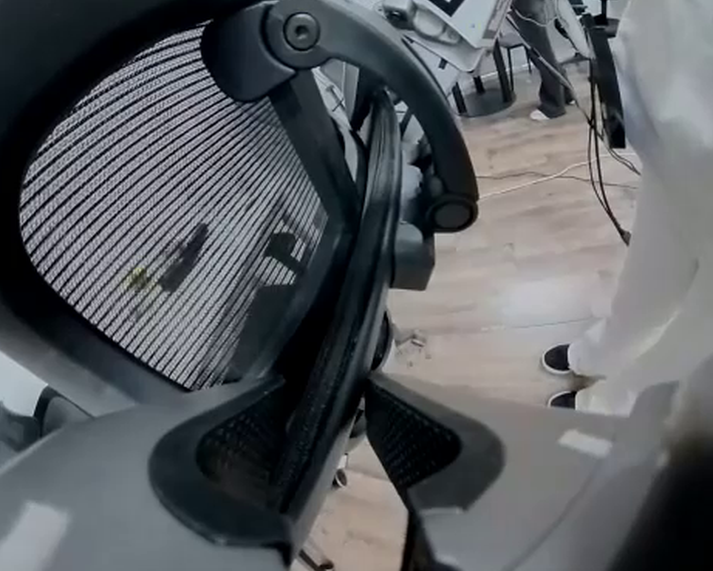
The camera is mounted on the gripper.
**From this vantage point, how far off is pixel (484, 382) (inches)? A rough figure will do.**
33

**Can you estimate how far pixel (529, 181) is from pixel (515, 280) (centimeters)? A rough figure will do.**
65

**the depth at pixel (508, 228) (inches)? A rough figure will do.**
43

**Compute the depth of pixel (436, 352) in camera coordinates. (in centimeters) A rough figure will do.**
102

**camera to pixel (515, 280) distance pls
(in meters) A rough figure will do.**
0.95

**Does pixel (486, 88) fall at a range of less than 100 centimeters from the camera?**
Nope

